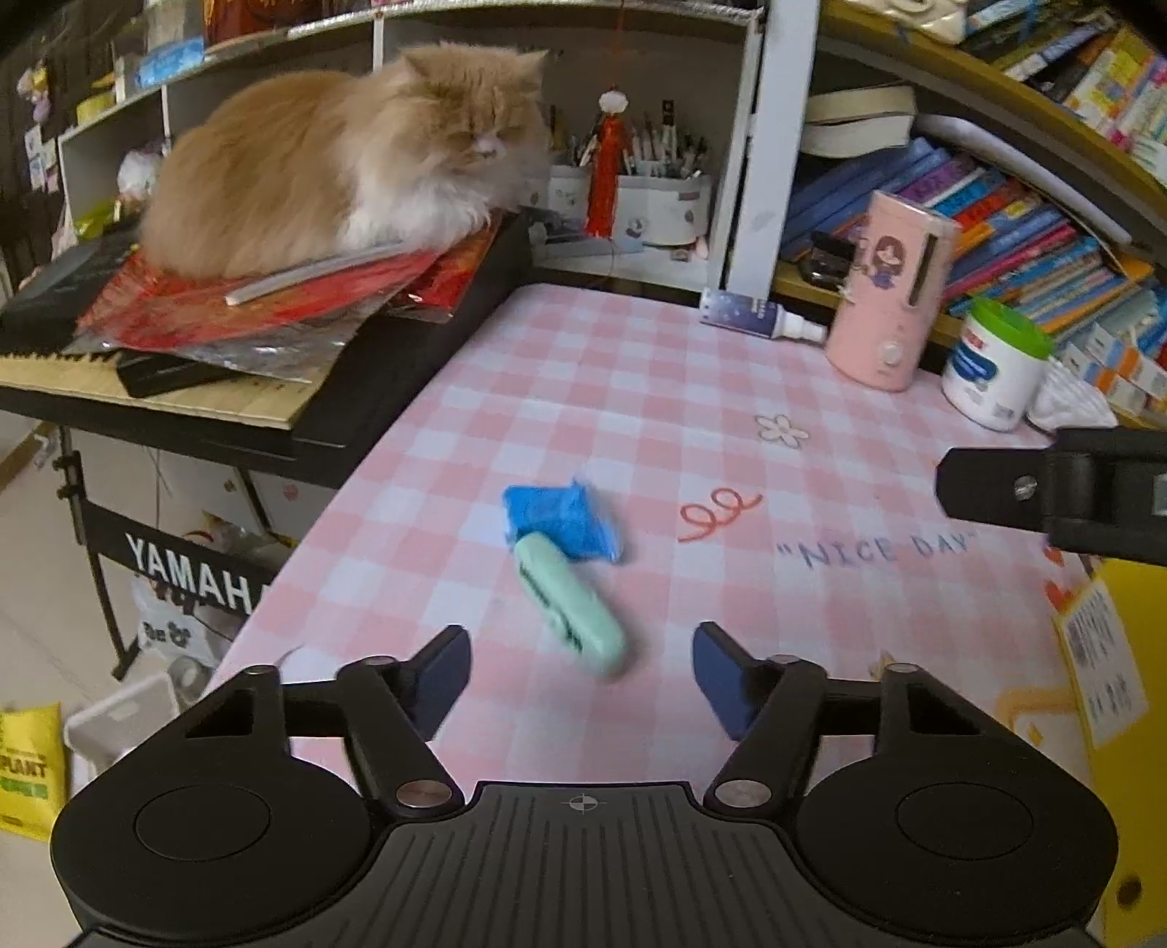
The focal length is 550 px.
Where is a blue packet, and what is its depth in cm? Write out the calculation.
Location: (565, 515)
Edge pixels: (509, 521), (610, 521)
Size in pixels = 610 − 509 = 101 px
Physical size ≈ 4.6 cm
Depth = focal length × physical size / size in pixels = 550 × 4.6 / 101 = 25.0 cm
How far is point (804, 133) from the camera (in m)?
0.390
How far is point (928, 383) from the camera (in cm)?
44.5
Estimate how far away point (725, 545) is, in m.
0.272
